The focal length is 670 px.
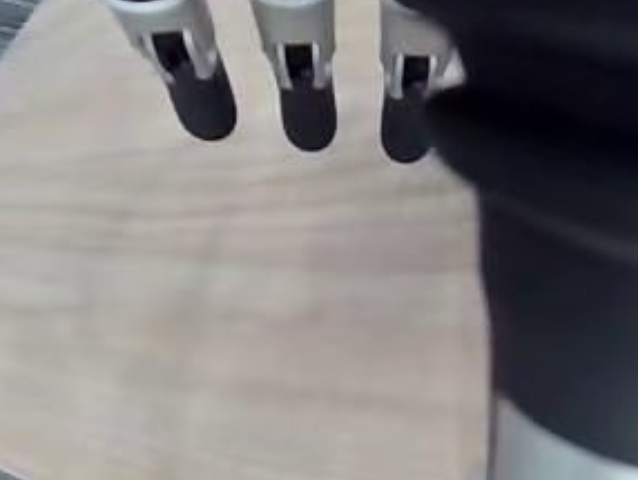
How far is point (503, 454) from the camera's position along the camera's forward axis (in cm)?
6.3

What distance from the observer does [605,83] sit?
0.043 meters

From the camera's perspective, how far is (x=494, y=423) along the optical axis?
0.063m

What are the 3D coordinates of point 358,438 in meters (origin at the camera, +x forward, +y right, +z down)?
(0.151, 0.009, 0.045)

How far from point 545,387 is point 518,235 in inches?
0.53

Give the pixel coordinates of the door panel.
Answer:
(121,367)

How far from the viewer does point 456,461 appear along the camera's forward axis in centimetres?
13.3

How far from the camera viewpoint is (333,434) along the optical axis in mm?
156

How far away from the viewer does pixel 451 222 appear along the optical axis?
5.83 inches

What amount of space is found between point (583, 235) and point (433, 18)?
0.020 meters

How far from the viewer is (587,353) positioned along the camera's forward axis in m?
0.051

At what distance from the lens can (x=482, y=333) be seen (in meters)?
0.134

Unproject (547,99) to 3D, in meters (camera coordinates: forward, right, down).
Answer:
(0.048, 0.017, -0.010)
